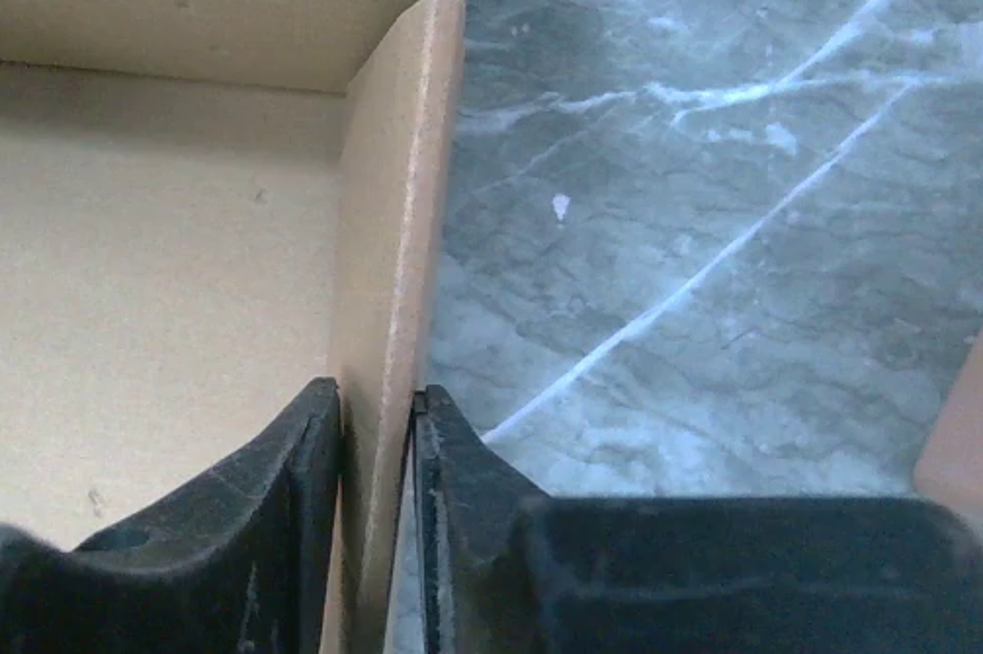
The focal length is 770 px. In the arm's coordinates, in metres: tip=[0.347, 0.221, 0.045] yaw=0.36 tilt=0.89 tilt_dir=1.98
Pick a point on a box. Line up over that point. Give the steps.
Box: pixel (112, 184)
Going straight down, the gripper lands at: (391, 391)
Gap right in the picture: about -0.071 m
Gap up in the picture: about 0.046 m
Picture right, in the arm's axes = (cos(yaw), sin(yaw)) = (cos(0.36), sin(0.36)) = (0.936, 0.352)
Picture up, in the arm's axes = (-sin(yaw), cos(yaw)) = (-0.352, 0.936)
Move = gap right * picture right + gap up * picture up = -0.071 * (0.936, 0.352) + 0.046 * (-0.352, 0.936) = (-0.083, 0.018) m
New position = tip + move = (0.347, 0.221) + (-0.083, 0.018) = (0.264, 0.239) m
Length of the move = sqrt((-0.083)^2 + 0.018^2) = 0.085 m
Already lined up (within 0.02 m)? 0.085 >= 0.02, so no
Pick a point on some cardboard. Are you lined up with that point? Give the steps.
Cardboard: pixel (968, 465)
Going straight down, the gripper lands at: (391, 391)
Gap right in the picture: about 0.124 m
Gap up in the picture: about -0.018 m
Picture right, in the arm's axes = (cos(yaw), sin(yaw)) = (cos(0.36), sin(0.36)) = (0.936, 0.352)
Picture up, in the arm's axes = (-sin(yaw), cos(yaw)) = (-0.352, 0.936)
Move = gap right * picture right + gap up * picture up = 0.124 * (0.936, 0.352) + (-0.018) * (-0.352, 0.936) = (0.122, 0.027) m
New position = tip + move = (0.347, 0.221) + (0.122, 0.027) = (0.469, 0.248) m
Length of the move = sqrt(0.122^2 + 0.027^2) = 0.125 m
Lined up (within 0.02 m)? 0.125 >= 0.02, so no
